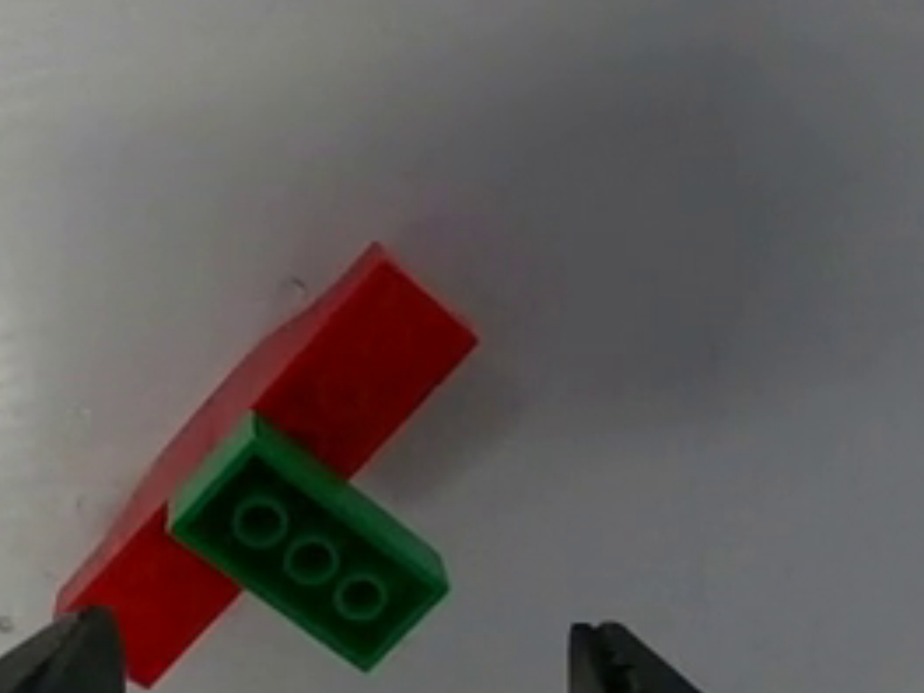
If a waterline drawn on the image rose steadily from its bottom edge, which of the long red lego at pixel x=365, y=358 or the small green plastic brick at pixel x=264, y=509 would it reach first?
The small green plastic brick

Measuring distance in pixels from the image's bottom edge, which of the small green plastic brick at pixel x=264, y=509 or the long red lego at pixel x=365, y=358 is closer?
The small green plastic brick

